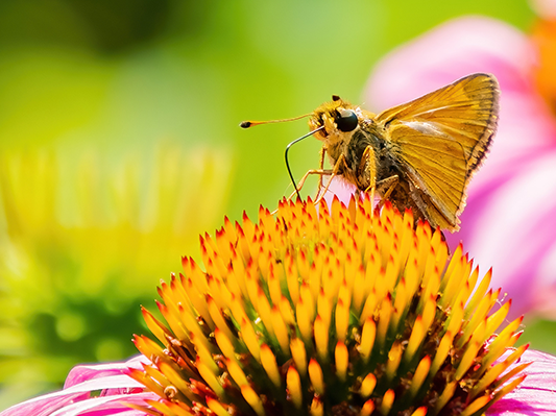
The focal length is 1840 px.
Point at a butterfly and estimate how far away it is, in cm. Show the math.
Pixel: (410, 146)
Opposite edges: (244, 127), (494, 137)
Span in the image = √((494 - 244)² + (137 - 127)²) = 250 px
Real span ≈ 2.5 cm
Distance = focal length × real span / span in the image = 1840 × 2.5 / 250 = 18.4 cm
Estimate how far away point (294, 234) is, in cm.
16.0
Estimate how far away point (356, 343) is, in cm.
16.0
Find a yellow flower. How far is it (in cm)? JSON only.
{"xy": [81, 253], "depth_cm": 24.3}
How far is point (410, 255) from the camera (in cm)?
15.8
